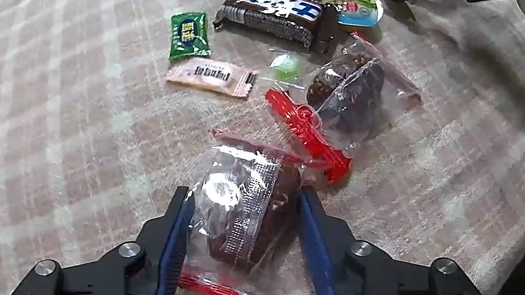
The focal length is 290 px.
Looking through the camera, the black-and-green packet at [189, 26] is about 18.2cm away.
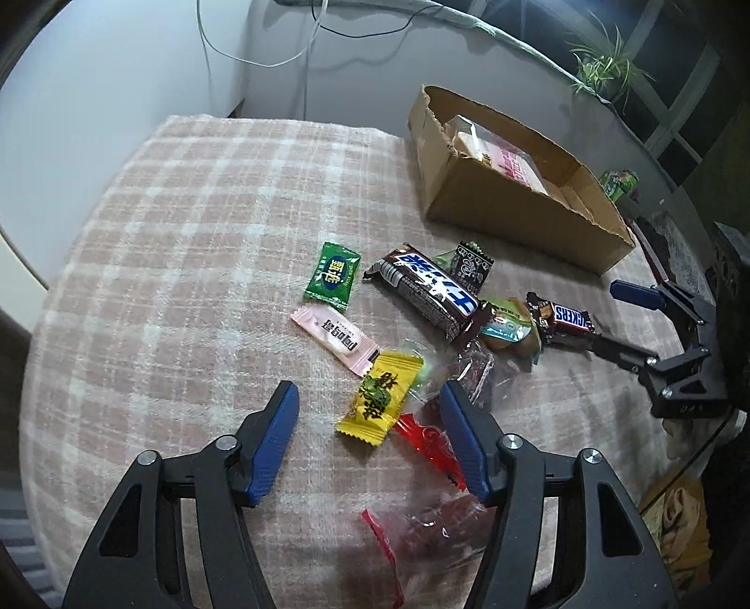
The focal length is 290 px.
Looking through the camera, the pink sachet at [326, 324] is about 14.8cm away.
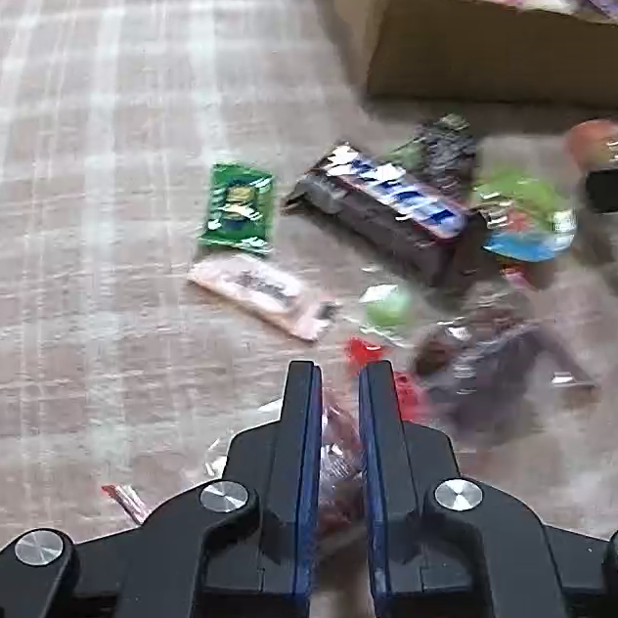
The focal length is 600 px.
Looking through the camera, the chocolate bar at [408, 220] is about 21.5cm away.
